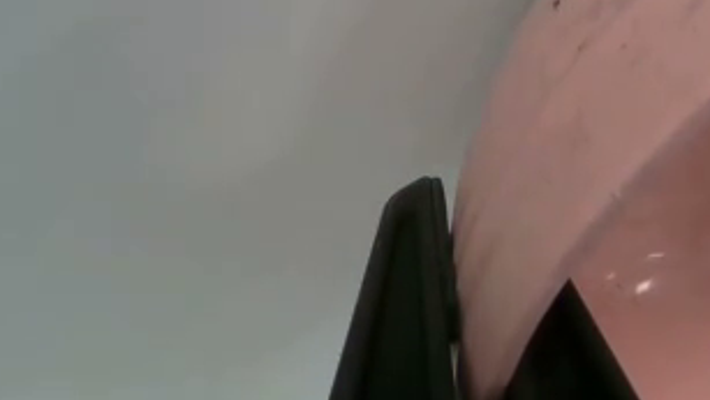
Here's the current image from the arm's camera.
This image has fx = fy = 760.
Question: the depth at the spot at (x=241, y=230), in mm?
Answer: 161 mm.

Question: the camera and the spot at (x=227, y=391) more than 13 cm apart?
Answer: yes

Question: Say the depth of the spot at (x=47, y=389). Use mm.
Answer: Somewhere near 156 mm.

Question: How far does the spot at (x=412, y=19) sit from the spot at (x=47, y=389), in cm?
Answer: roughly 10.6 cm

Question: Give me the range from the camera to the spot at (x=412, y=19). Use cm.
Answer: The depth is 15.2 cm.

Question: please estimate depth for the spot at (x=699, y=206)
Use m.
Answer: Roughly 0.145 m.

